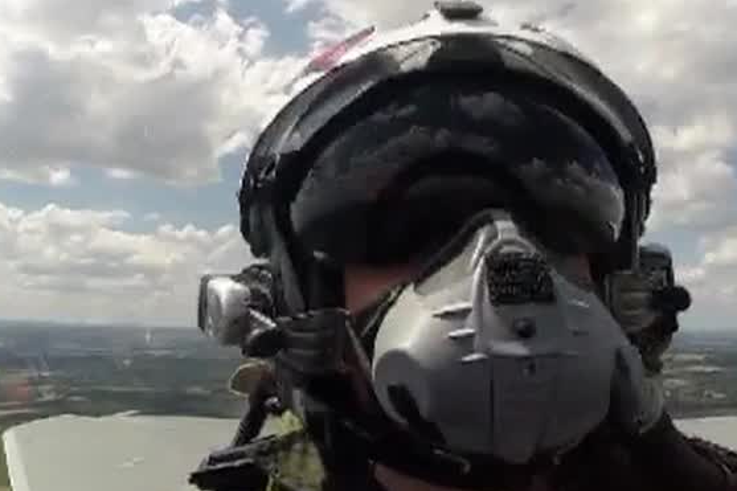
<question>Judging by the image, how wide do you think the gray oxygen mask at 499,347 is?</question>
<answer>134 mm.</answer>
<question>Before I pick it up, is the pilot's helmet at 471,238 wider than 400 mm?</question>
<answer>No.</answer>
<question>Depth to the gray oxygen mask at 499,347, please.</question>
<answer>792 mm.</answer>
